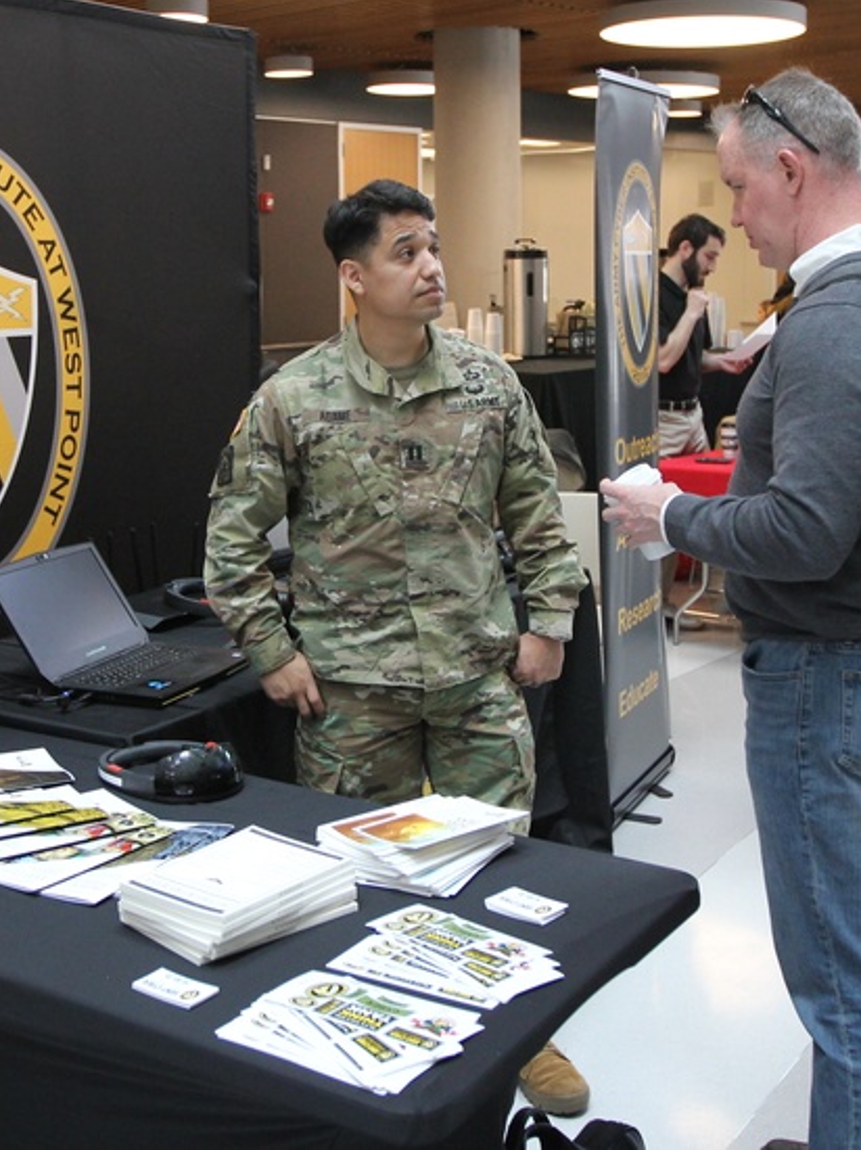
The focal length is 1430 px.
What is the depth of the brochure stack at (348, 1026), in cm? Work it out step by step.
Edge pixels: (216, 1034), (480, 1026)
Real span ≈ 25.7 cm
Span in pixels = √((480 - 216)² + (1034 - 1026)²) = 264 px
Depth = focal length · real span / span in pixels = 1430 · 25.7 / 264 = 139.2 cm
